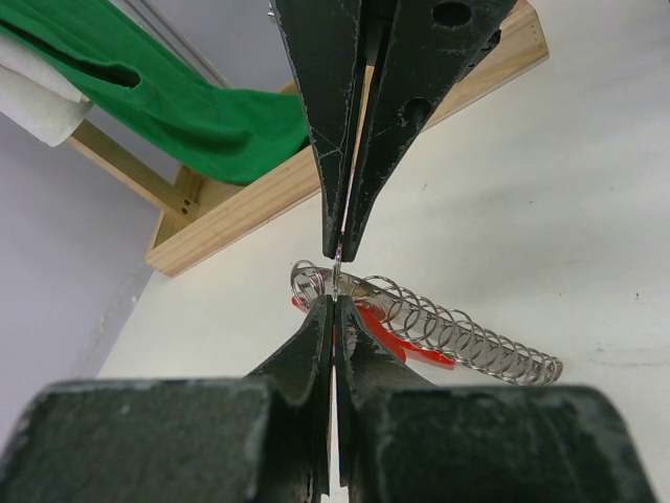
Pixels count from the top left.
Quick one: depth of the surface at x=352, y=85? about 105 millimetres
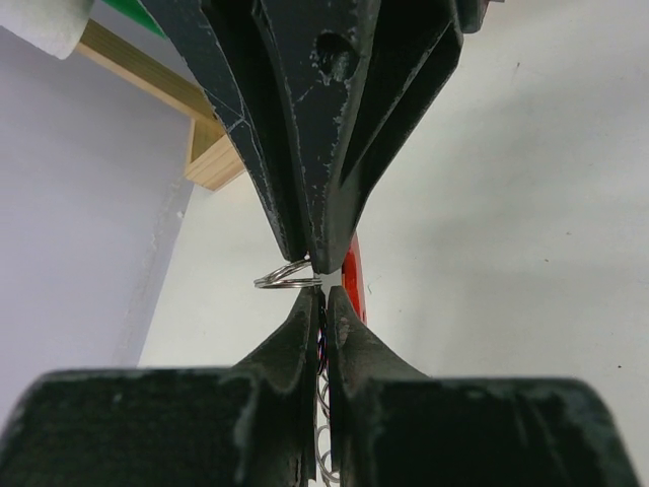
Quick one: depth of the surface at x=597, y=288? about 221 millimetres
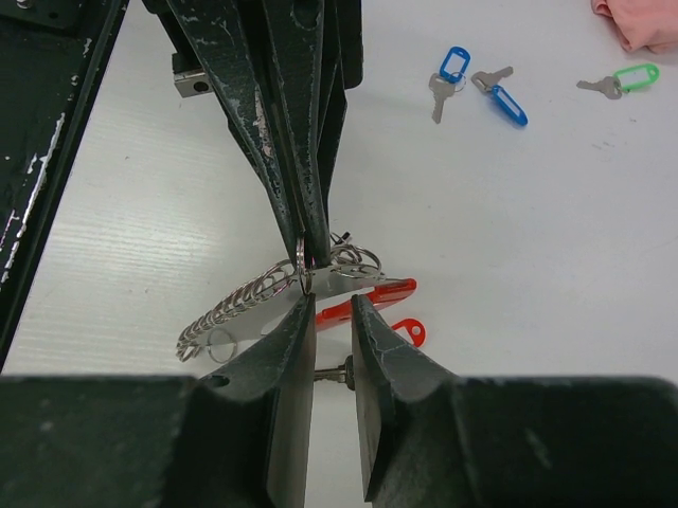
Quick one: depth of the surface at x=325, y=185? about 164 millimetres
